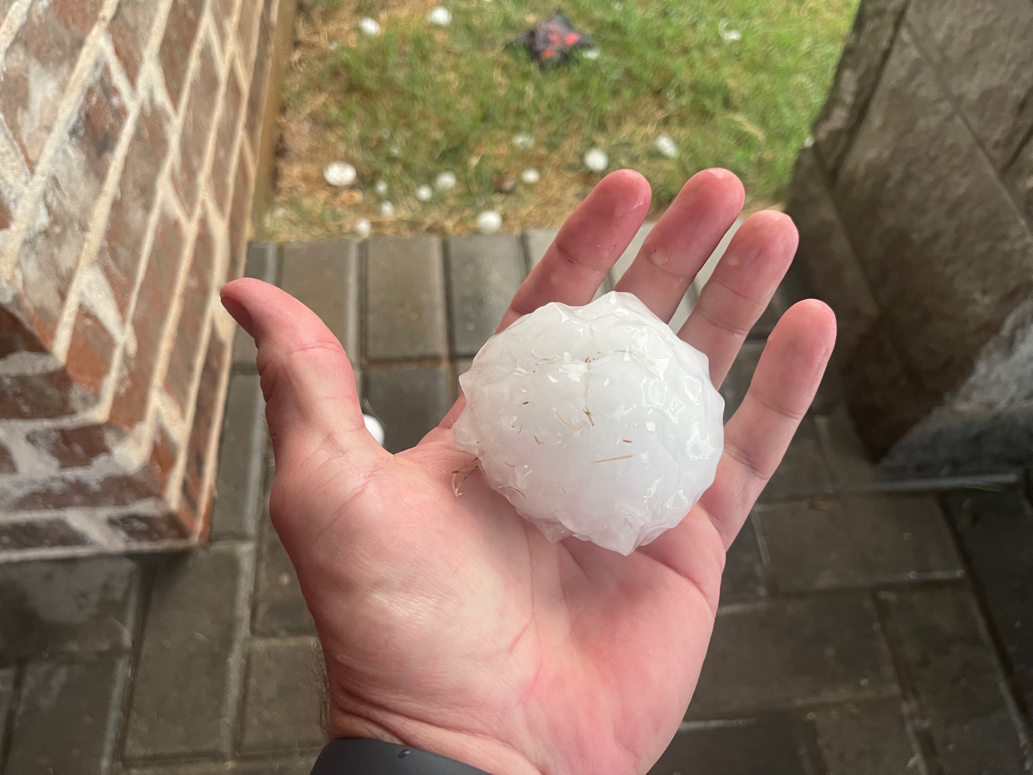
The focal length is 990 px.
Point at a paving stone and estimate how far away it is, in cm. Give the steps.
Position in the image: (187, 655)
Endpoints: (164, 754), (212, 546)
Span in pixels = √((212 − 164)² + (754 − 546)²) = 213 px
True span ≈ 16.0 cm
Distance from the camera = focal length × true span / span in pixels = 990 × 16.0 / 213 = 74.4 cm
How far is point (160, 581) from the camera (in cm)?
76.5
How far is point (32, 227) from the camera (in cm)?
52.3
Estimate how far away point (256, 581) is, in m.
0.77
